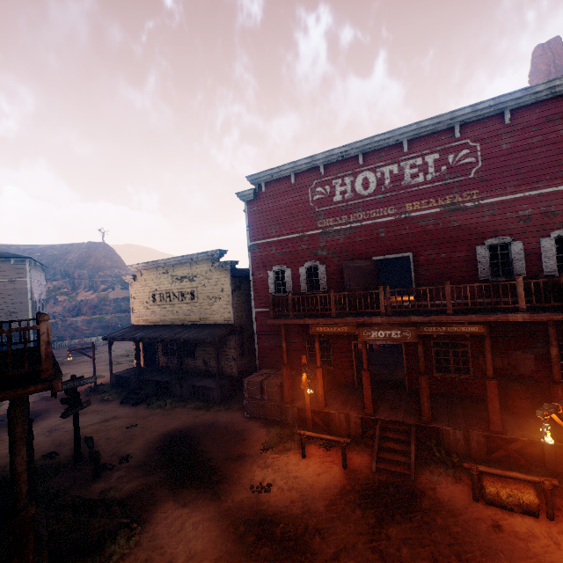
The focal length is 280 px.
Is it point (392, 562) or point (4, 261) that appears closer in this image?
point (392, 562)

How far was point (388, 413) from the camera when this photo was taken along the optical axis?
1089 cm

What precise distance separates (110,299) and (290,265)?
47943mm

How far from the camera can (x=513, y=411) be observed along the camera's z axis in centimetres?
1008

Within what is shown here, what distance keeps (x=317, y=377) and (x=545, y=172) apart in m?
11.8

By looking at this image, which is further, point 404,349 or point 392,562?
point 404,349

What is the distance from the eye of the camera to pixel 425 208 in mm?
12453

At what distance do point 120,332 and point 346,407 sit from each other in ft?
55.3

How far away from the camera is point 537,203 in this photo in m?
10.7

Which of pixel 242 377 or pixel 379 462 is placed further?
pixel 242 377

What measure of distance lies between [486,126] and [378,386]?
1222 centimetres

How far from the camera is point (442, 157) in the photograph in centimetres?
1213

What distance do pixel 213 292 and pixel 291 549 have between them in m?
13.7

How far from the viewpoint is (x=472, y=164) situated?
1162 cm

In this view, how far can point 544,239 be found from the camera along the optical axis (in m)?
10.5

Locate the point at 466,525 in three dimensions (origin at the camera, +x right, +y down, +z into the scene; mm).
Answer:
(4540, 5986, 6902)

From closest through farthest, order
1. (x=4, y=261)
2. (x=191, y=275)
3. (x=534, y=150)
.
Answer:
(x=534, y=150) → (x=191, y=275) → (x=4, y=261)

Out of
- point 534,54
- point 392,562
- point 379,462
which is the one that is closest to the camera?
point 392,562

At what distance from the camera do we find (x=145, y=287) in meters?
21.4

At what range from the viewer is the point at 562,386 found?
830 cm

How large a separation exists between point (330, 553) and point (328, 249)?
1142 centimetres

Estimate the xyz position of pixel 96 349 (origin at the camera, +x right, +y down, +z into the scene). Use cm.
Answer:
(-2426, 893, 3688)

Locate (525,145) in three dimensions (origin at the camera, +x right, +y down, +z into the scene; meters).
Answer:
(9.38, -5.22, 10.81)
